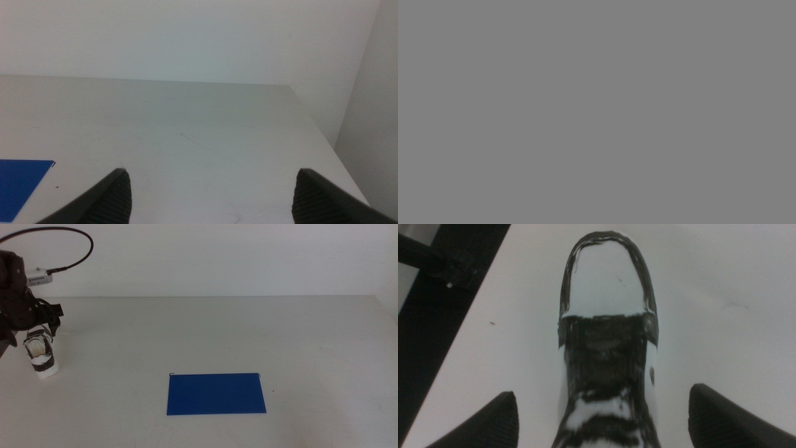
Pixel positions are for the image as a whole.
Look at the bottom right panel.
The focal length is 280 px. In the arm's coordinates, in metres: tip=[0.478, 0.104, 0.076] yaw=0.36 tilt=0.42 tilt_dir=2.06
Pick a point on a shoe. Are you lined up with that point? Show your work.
Shoe: at (606, 348)
Spot straight below the gripper: (608, 404)
Offset right in the image ≈ 0.000 m
Offset up in the image ≈ 0.023 m
Image right, in the arm's axes = (cos(yaw), sin(yaw)) = (cos(0.36), sin(0.36)) = (0.936, 0.352)
Image up, in the arm's axes = (-sin(yaw), cos(yaw)) = (-0.352, 0.936)
Move = offset right × image right + offset up × image up = 0.000 × (0.936, 0.352) + 0.023 × (-0.352, 0.936) = (-0.008, 0.022) m
Target = tip + move = (0.478, 0.104) + (-0.008, 0.022) = (0.470, 0.126) m
Length of the move = √((-0.008)² + 0.022²) = 0.023 m
Lined up (within 0.02 m)? 0.023 ≥ 0.02, so no
